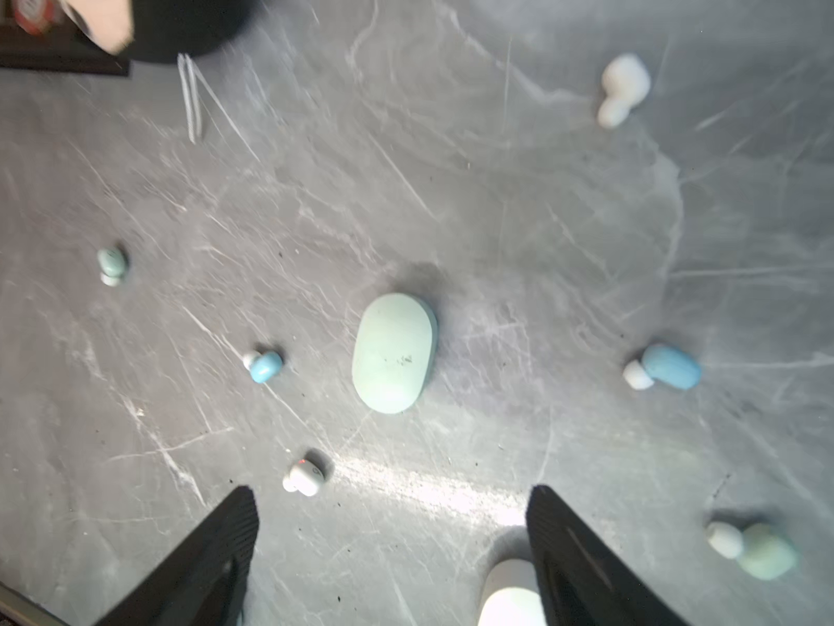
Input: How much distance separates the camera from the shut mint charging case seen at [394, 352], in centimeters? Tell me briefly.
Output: The camera is 17.7 centimeters from the shut mint charging case seen at [394, 352].
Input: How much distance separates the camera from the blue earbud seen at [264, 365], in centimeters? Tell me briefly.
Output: The camera is 22.0 centimeters from the blue earbud seen at [264, 365].
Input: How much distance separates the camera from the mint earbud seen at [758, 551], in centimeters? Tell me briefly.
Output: The camera is 14.7 centimeters from the mint earbud seen at [758, 551].
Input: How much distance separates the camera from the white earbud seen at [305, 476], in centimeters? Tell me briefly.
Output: The camera is 21.3 centimeters from the white earbud seen at [305, 476].
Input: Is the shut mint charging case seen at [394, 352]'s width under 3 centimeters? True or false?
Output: False.
